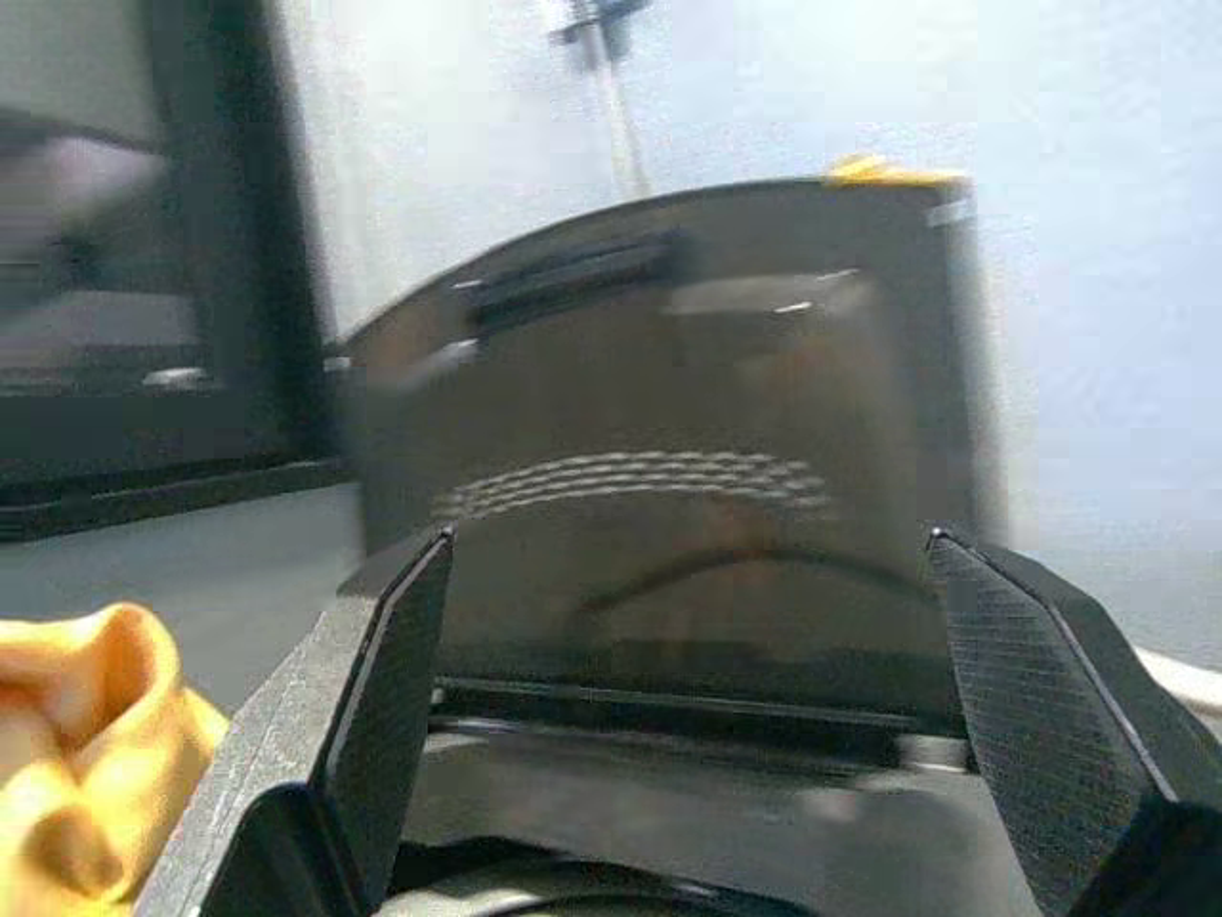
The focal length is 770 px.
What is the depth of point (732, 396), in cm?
41.3
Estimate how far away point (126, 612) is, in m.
0.146
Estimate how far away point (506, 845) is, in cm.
48.9
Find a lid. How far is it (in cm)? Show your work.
Pixel: (676, 411)
Endpoints: (665, 197), (665, 692)
Apparent span = 692 - 197 = 495 px
Actual span ≈ 28.7 cm
Distance = focal length * actual span / apparent span = 770 * 28.7 / 495 = 44.6 cm
